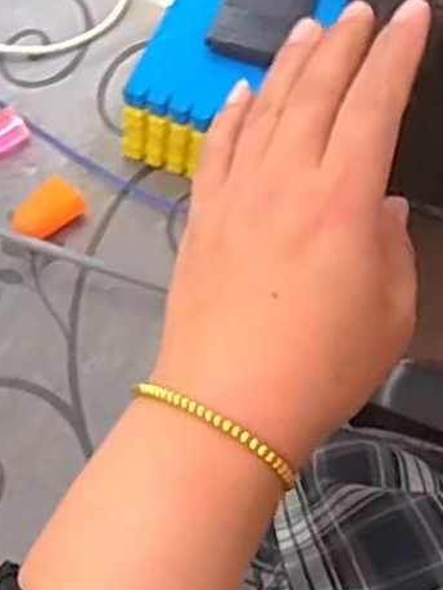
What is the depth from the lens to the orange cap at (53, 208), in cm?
42.3
